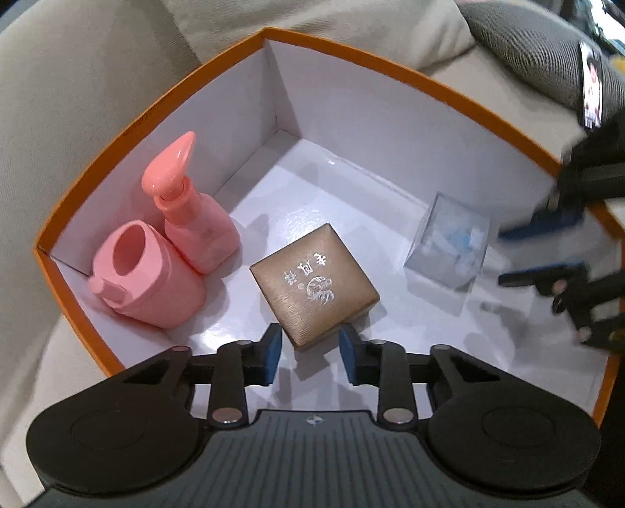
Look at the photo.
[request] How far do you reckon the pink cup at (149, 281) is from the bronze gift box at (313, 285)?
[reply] 9.2 cm
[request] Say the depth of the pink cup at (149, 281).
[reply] 14.6 cm
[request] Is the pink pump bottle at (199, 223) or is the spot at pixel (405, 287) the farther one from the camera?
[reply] The spot at pixel (405, 287)
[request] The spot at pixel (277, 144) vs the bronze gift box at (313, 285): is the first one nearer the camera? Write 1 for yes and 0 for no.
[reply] 0
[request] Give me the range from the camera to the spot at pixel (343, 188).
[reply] 23.5 cm
